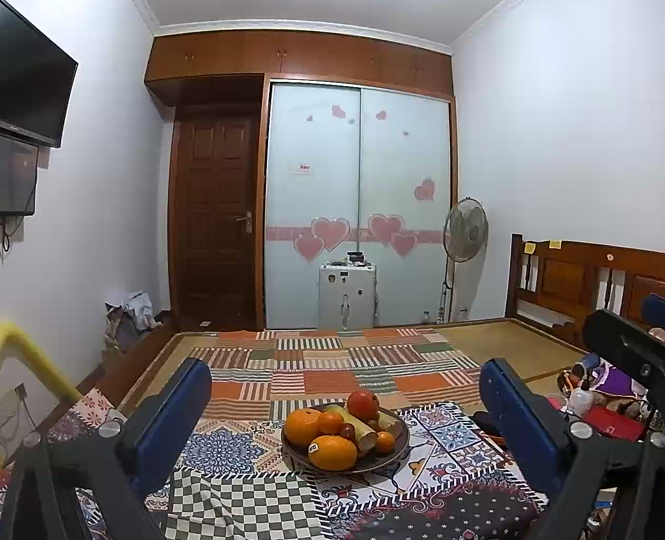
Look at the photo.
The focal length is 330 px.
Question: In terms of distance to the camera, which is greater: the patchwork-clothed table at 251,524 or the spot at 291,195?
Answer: The spot at 291,195.

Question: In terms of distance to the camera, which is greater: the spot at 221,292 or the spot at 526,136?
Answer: The spot at 221,292.

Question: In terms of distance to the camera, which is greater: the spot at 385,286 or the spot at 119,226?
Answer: The spot at 385,286.

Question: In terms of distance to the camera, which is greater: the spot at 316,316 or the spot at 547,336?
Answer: The spot at 316,316.

